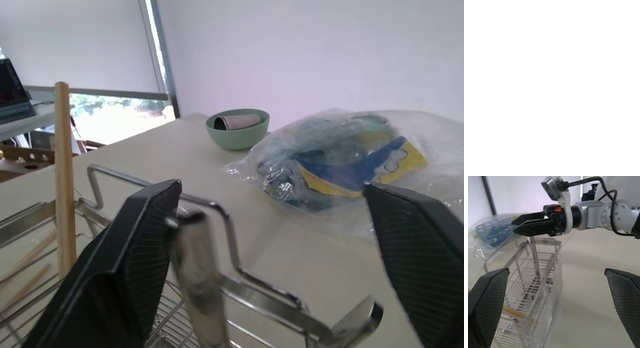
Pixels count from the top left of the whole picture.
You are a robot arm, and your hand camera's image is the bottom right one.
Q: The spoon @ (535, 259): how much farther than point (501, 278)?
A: 248 mm
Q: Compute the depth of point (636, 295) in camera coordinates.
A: 71 mm
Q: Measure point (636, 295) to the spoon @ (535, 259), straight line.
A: 275 mm
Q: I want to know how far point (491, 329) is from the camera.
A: 68 mm
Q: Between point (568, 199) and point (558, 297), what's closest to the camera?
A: point (568, 199)
